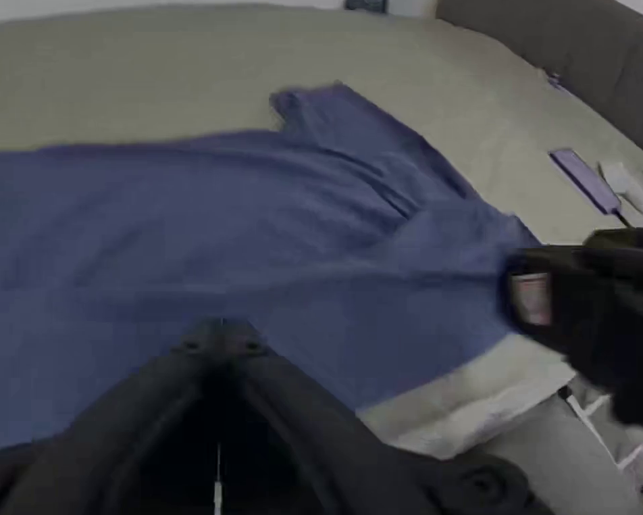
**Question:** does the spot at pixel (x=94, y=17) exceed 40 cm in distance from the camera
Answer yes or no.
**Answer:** Yes.

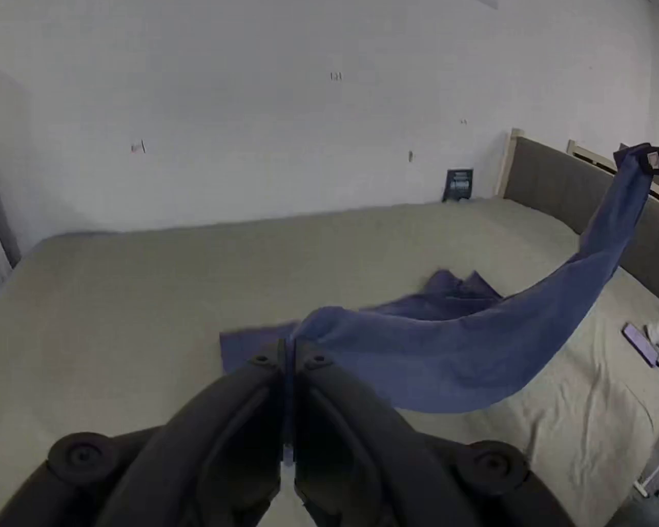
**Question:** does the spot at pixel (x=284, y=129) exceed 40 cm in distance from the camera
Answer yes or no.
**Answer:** Yes.

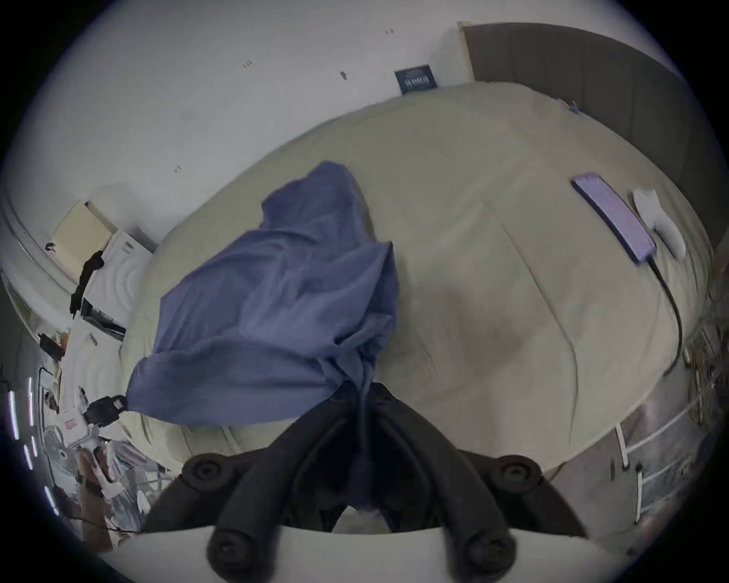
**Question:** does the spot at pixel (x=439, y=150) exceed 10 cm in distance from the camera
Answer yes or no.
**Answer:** Yes.

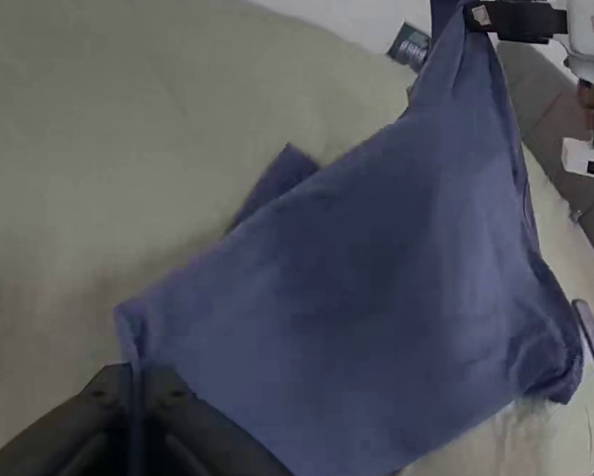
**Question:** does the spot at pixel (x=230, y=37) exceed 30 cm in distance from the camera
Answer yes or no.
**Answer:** Yes.

